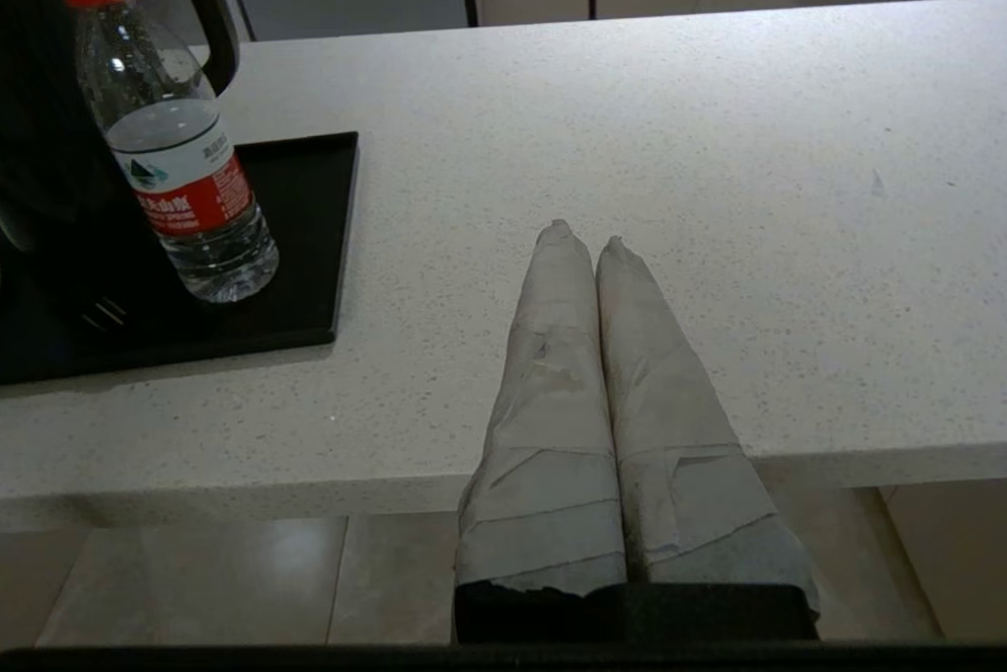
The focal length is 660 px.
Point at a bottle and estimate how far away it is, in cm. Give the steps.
Position in the image: (144, 85)
Endpoints: (111, 148), (213, 94)
Span in the image = sqrt((213 - 111)**2 + (148 - 94)**2) = 115 px
Actual span ~ 6.3 cm
Depth = focal length * actual span / span in the image = 660 * 6.3 / 115 = 36.2 cm
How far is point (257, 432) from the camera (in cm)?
37.1
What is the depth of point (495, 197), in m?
0.52
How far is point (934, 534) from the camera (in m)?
0.99
